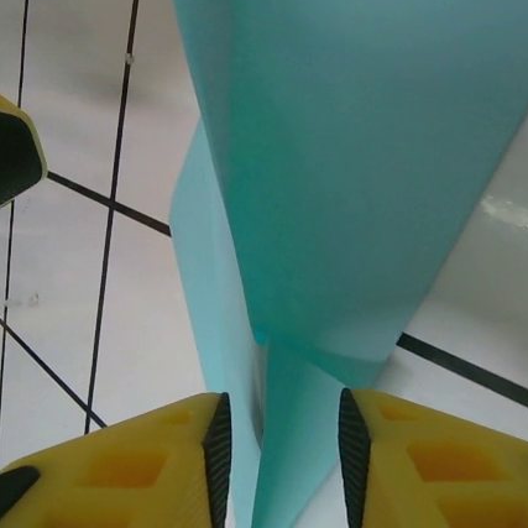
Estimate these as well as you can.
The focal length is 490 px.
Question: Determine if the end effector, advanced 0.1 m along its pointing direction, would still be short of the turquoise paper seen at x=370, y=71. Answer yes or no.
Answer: no

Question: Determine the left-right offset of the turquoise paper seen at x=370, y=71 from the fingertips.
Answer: right: 0.021 m

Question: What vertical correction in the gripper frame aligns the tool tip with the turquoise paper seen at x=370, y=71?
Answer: up: 0.055 m

